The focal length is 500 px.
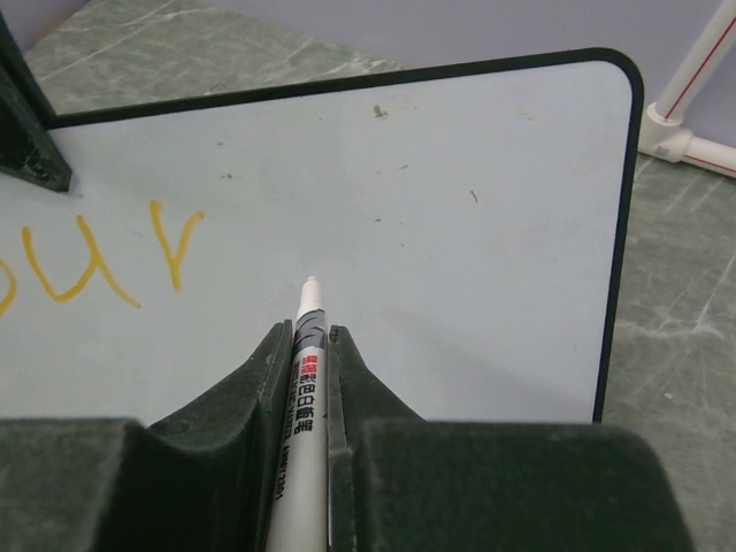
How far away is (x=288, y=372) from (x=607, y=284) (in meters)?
0.219

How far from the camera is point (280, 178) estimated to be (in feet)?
0.796

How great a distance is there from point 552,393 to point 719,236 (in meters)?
0.310

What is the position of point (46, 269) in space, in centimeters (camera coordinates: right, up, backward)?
(-16.5, 0.3, -24.2)

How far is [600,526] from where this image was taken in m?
0.031

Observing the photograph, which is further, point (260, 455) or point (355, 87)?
point (355, 87)

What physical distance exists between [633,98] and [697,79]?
11.24 inches

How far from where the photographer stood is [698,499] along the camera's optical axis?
0.381 metres

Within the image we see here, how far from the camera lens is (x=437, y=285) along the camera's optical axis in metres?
0.271

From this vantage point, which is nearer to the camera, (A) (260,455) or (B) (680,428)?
(A) (260,455)

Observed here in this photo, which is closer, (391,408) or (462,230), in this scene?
(391,408)

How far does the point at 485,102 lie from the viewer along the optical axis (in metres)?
0.239

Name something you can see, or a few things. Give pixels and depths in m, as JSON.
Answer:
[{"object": "marker", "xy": [306, 391], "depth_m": 0.111}]

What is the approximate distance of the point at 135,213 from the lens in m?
0.239

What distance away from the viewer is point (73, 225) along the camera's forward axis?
0.778 feet

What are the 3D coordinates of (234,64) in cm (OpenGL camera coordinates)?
(-17.0, 26.7, -61.6)

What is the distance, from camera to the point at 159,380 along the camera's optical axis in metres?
0.270

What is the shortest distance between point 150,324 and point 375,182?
0.141 metres
